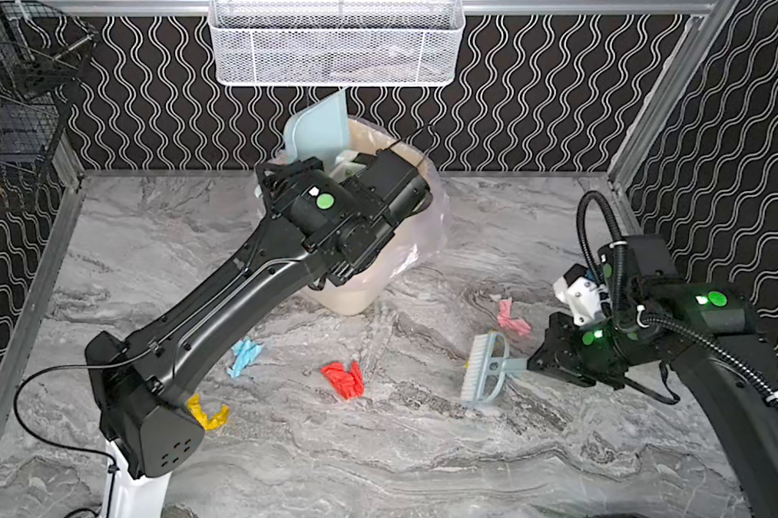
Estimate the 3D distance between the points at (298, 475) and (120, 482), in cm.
35.3
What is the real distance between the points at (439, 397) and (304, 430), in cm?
22.3
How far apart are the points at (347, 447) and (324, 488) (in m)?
0.068
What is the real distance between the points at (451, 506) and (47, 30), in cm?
102.1
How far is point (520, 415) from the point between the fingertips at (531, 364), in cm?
19.0
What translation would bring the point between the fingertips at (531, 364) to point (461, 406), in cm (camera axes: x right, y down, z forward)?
-5.2, 10.1, 15.6
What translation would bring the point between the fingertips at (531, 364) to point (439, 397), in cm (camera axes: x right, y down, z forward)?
-8.4, 9.0, 16.8
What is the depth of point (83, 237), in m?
1.138
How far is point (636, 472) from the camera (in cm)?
84.8
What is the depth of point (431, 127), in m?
1.181
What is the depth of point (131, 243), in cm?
111.1
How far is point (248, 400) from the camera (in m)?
0.916
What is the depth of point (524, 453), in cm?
86.9
